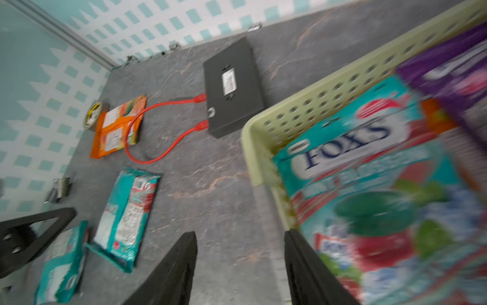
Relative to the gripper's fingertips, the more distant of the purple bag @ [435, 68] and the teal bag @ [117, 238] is the teal bag.
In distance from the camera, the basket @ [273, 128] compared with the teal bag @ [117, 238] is closer.
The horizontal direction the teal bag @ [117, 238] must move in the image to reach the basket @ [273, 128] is right.
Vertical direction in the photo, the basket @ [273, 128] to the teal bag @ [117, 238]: down.
